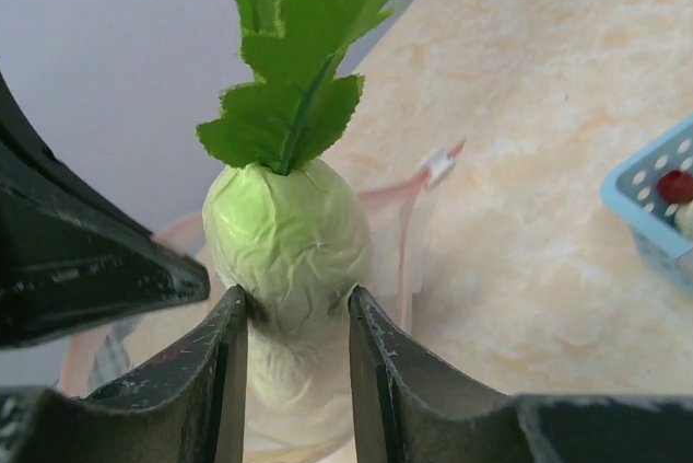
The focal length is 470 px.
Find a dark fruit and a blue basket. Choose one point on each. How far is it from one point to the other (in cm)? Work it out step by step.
Dark fruit: at (678, 185), depth ≈ 27.4 cm
Blue basket: at (691, 148), depth ≈ 27.6 cm
Difference across the image ≈ 2.4 cm
Depth difference = 27.6 − 27.4 = 0.2 cm
Straight-line distance = √(difference across the image² + depth difference²) = √(2.4² + 0.2²) = 2.4 cm
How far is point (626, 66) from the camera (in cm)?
41.7
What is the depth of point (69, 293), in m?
0.178
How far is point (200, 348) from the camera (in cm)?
9.5
